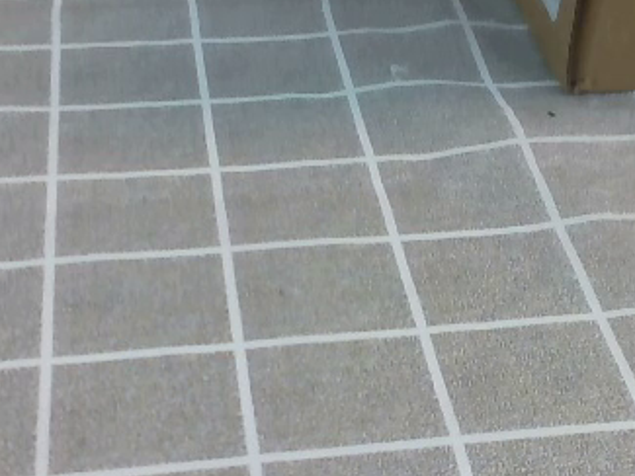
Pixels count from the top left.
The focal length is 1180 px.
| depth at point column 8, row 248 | 0.330 metres |
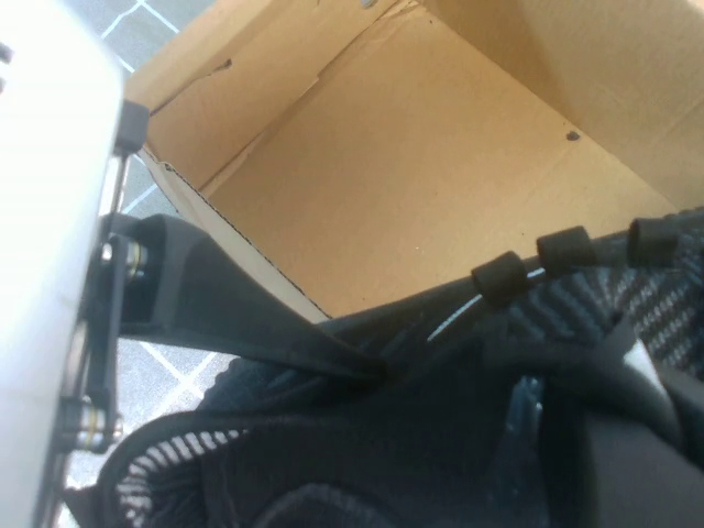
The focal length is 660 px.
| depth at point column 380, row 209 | 0.401 metres |
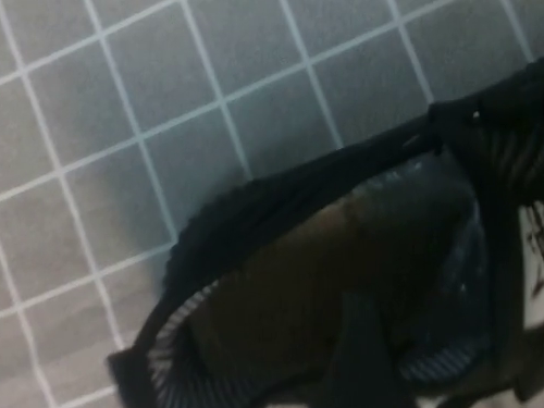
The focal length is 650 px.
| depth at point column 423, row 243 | 0.250 metres |
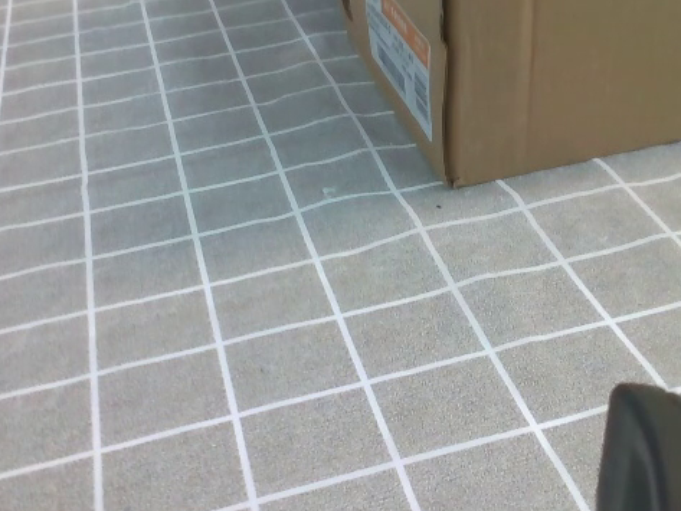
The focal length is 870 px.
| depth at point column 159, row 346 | 0.342 metres |
